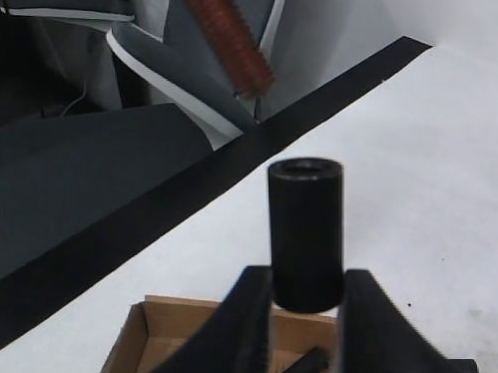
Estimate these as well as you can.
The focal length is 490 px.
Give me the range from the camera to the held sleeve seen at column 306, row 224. Roughly 11.1 centimetres.
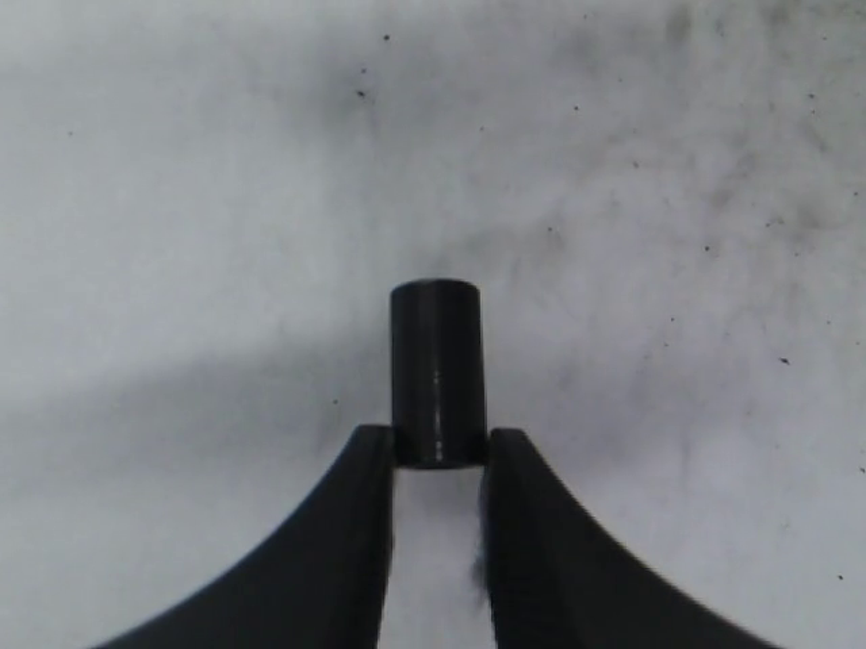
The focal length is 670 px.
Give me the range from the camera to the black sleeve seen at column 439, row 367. Roughly 11.6 centimetres.
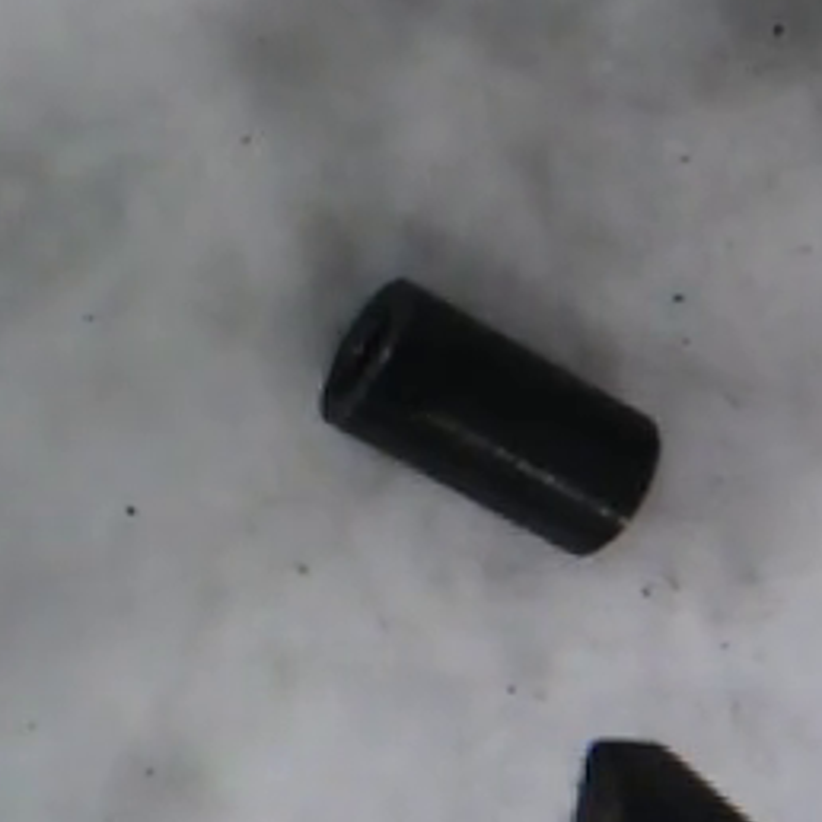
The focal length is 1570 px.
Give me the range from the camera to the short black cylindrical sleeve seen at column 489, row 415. Roughly 16.1 centimetres.
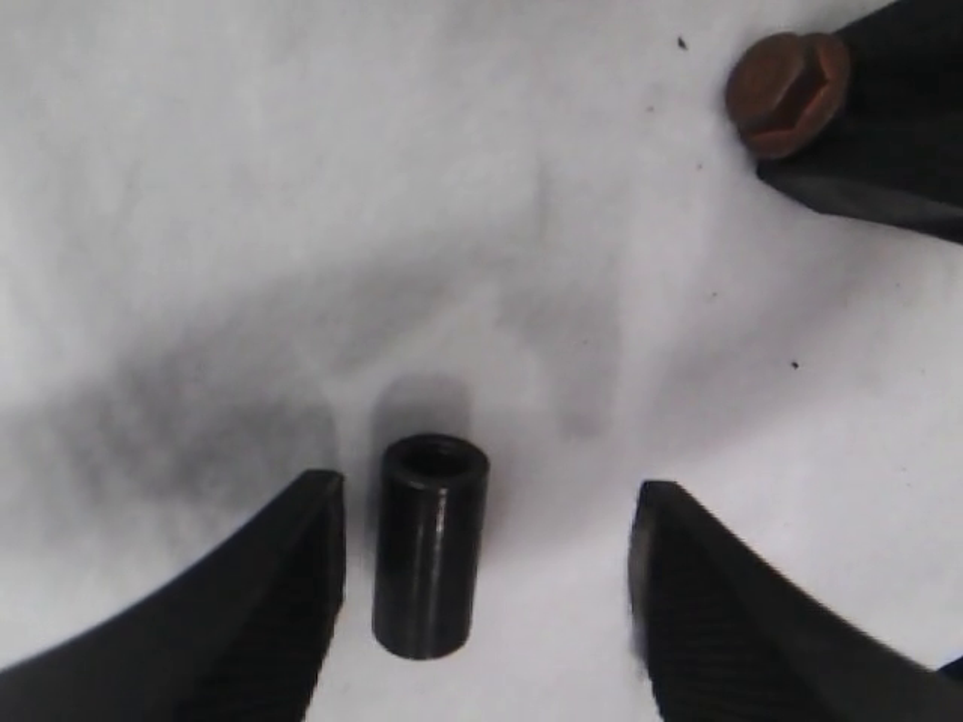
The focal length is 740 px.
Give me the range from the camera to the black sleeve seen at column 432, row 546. Roughly 11.1 centimetres.
